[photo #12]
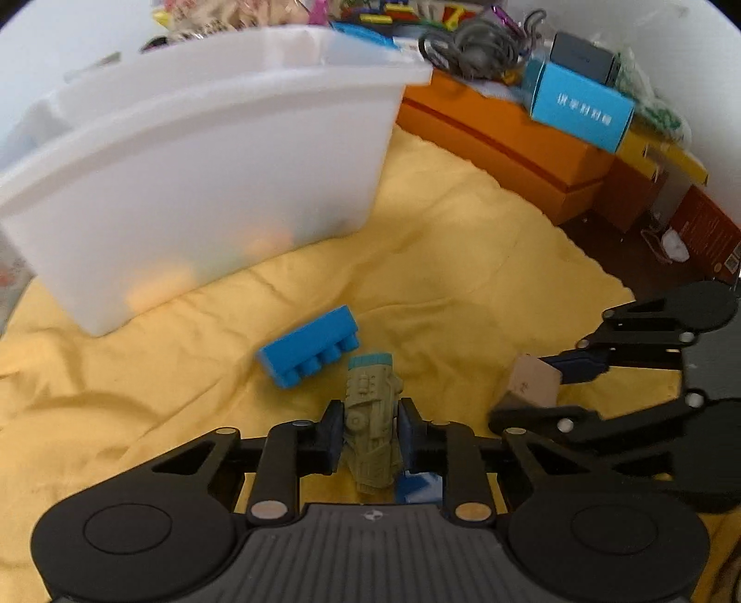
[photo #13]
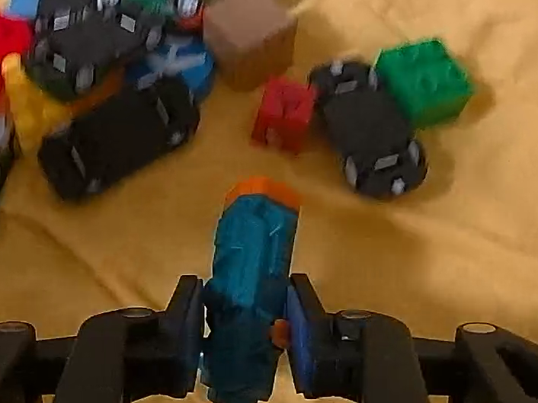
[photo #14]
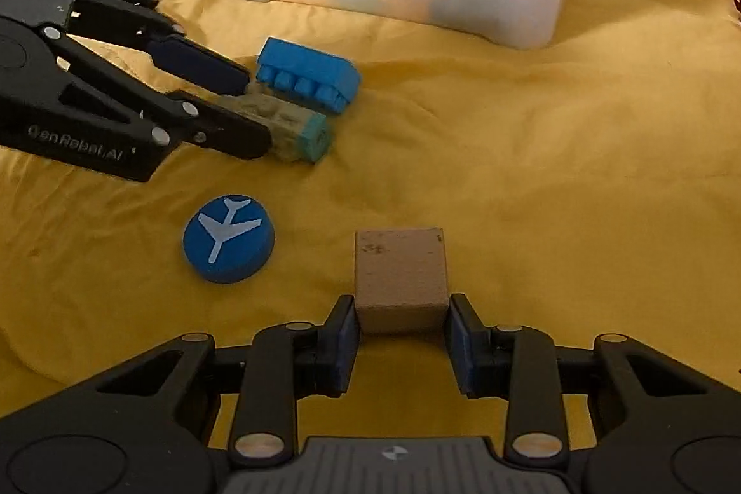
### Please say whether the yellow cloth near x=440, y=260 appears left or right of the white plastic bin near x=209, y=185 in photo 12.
right

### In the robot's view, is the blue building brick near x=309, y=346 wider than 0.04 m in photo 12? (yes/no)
no

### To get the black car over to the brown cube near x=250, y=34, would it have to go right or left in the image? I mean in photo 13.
right

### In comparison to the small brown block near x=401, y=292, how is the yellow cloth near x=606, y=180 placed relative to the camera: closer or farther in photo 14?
farther

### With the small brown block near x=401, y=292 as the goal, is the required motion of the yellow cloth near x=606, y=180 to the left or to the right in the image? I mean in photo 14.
left

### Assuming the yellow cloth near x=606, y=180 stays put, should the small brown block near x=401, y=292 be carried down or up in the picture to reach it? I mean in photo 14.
up

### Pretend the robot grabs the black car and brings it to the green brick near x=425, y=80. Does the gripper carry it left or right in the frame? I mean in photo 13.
right

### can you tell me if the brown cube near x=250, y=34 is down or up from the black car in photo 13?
up

